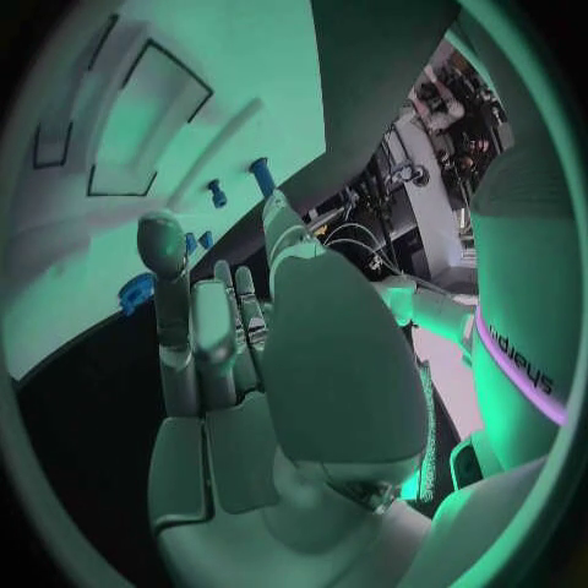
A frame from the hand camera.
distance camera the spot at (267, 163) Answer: 0.168 m
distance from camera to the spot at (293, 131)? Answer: 0.141 m
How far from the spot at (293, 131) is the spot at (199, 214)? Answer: 0.129 m
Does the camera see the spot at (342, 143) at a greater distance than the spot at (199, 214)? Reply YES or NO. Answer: YES
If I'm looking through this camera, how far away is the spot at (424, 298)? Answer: 0.380 m
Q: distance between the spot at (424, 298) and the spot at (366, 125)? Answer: 0.391 m
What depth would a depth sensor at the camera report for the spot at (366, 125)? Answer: 0.198 m
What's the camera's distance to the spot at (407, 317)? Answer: 0.425 m
